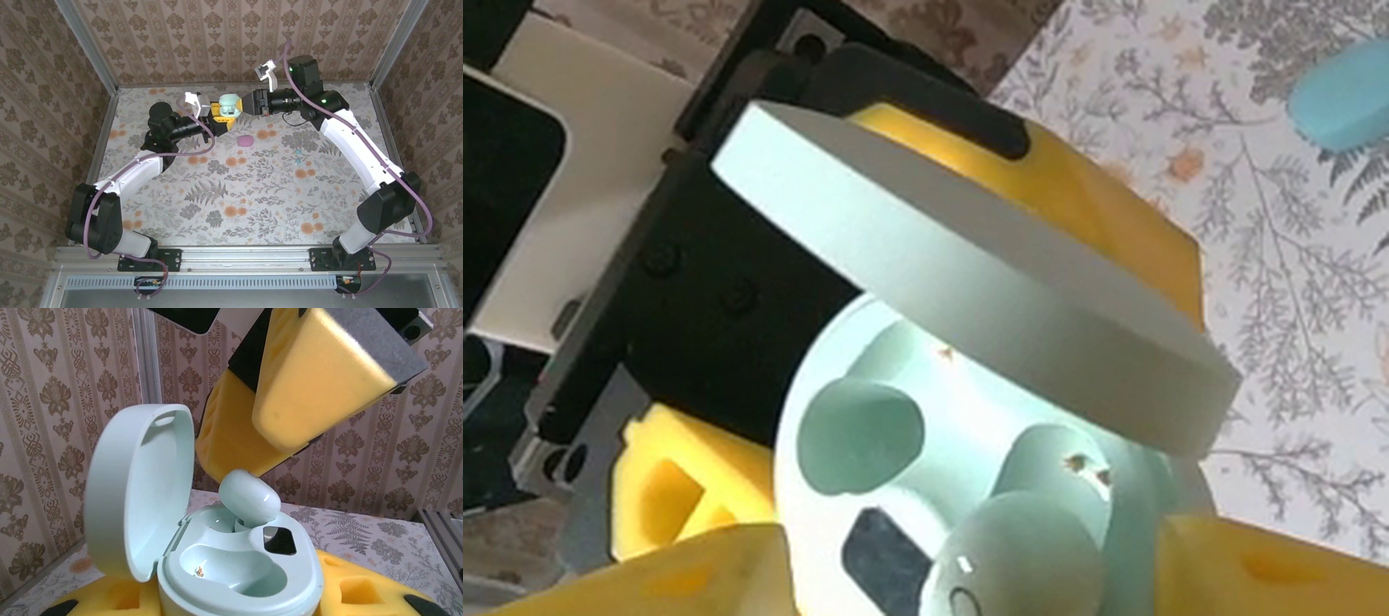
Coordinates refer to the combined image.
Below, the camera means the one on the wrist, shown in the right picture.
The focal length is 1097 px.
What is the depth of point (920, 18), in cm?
76.7
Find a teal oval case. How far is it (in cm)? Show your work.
Pixel: (1359, 93)
Opposite edges: (1339, 53), (1383, 141)
Span in the image = sqrt((1383 - 1339)^2 + (141 - 53)^2) = 98 px
True span ≈ 4.5 cm
Depth = focal length * true span / span in the image = 1097 * 4.5 / 98 = 50.4 cm
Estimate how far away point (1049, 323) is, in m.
0.096
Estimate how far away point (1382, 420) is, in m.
0.438
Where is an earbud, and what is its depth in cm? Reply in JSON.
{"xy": [1009, 597], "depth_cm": 10.0}
